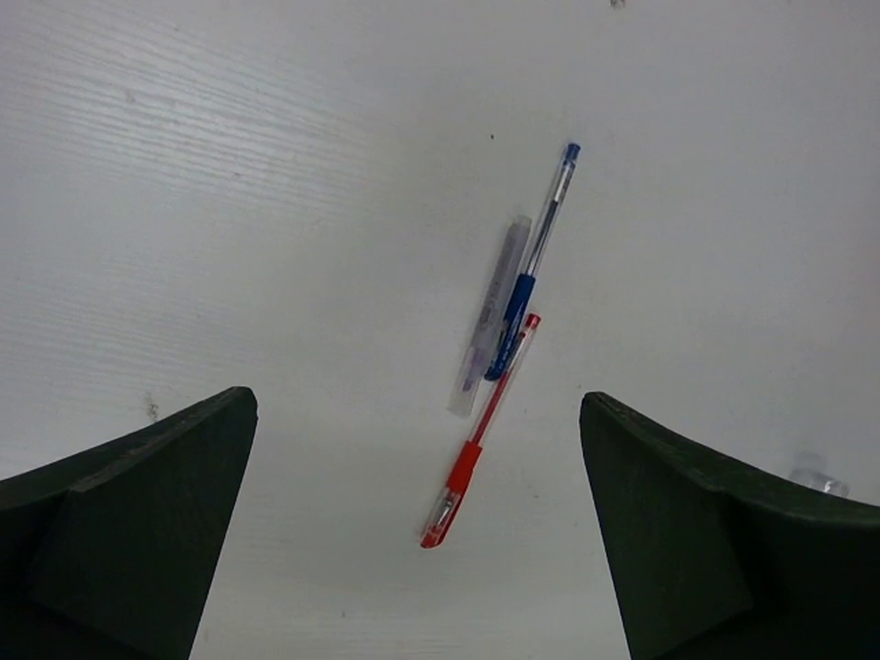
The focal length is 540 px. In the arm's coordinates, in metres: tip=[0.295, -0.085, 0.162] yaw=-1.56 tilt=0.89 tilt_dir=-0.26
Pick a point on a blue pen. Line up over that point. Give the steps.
Blue pen: pixel (514, 315)
Where the gripper would land: (338, 358)
Offset right in the picture ≈ 0.100 m
Offset up in the picture ≈ 0.024 m
Picture right, in the arm's axes = (cos(yaw), sin(yaw)) = (cos(-1.56), sin(-1.56)) = (0.011, -1.000)
Picture up, in the arm's axes = (-sin(yaw), cos(yaw)) = (1.000, 0.011)
Move = offset right * picture right + offset up * picture up = 0.100 * (0.011, -1.000) + 0.024 * (1.000, 0.011) = (0.025, -0.100) m
New position = tip + move = (0.295, -0.085) + (0.025, -0.100) = (0.320, -0.185) m
Distance to move = sqrt(0.025^2 + (-0.100)^2) = 0.103 m
Lined up before the move (within 0.02 m)? 0.103 >= 0.02, so no
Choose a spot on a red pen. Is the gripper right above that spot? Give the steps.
Red pen: pixel (444, 512)
Where the gripper would land: (338, 358)
Offset right in the picture ≈ 0.060 m
Offset up in the picture ≈ -0.090 m
Picture right, in the arm's axes = (cos(yaw), sin(yaw)) = (cos(-1.56), sin(-1.56)) = (0.011, -1.000)
Picture up, in the arm's axes = (-sin(yaw), cos(yaw)) = (1.000, 0.011)
Move = offset right * picture right + offset up * picture up = 0.060 * (0.011, -1.000) + (-0.090) * (1.000, 0.011) = (-0.089, -0.061) m
New position = tip + move = (0.295, -0.085) + (-0.089, -0.061) = (0.206, -0.146) m
Distance to move = sqrt((-0.089)^2 + (-0.061)^2) = 0.108 m
Lined up (within 0.02 m)? 0.108 >= 0.02, so no
